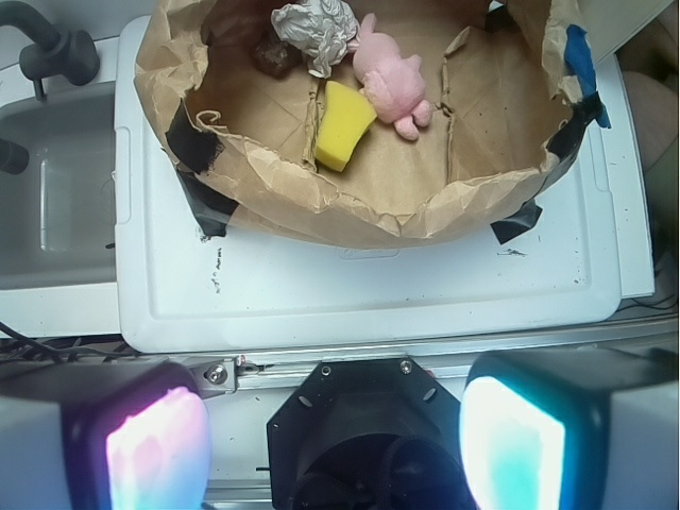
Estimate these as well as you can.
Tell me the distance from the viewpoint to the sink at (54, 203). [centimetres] Roughly 31.8cm.
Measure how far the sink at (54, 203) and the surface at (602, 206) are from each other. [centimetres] Estimated: 48.8cm.
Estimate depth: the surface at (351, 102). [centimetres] The surface at (351, 102) sits about 25.3cm away.
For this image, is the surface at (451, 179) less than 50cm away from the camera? Yes
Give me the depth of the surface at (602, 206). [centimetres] Maybe 27.1cm.
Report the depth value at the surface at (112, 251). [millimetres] The surface at (112, 251) sits about 300mm away.
